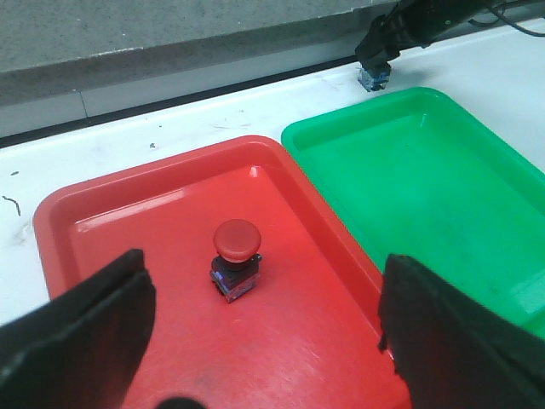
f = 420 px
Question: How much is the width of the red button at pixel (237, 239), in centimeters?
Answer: 3.7 cm

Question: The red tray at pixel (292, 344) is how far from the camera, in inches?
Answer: 14.0 in

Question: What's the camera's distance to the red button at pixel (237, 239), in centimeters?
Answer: 33.3 cm

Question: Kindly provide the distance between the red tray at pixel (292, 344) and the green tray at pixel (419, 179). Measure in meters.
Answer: 0.262 m

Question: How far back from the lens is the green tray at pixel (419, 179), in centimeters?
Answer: 50.6 cm

